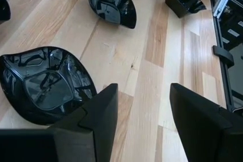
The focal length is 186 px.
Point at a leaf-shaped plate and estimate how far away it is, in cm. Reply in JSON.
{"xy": [44, 84], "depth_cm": 19.3}
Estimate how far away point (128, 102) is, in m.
0.26
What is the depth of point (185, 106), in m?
0.08
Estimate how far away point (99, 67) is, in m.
0.27
